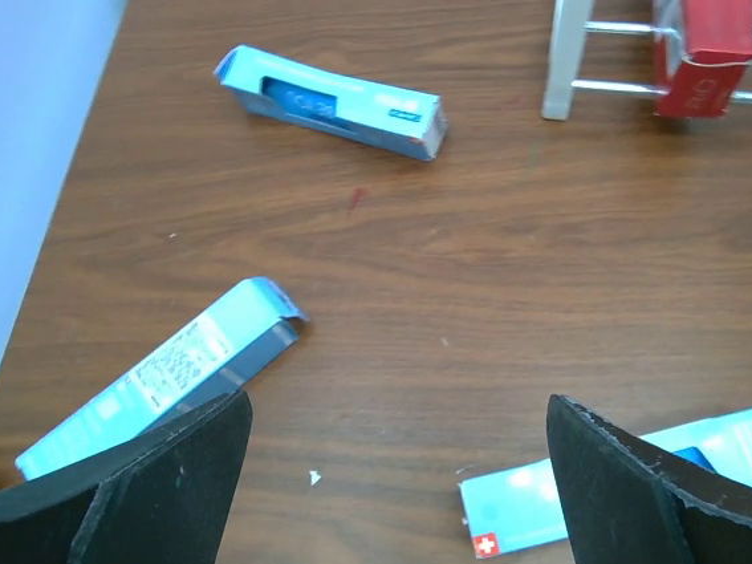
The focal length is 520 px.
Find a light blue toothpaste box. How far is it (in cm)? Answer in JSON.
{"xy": [399, 120], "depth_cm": 34.0}
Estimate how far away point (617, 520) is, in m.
0.096
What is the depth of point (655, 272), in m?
0.322
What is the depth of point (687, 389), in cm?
29.3
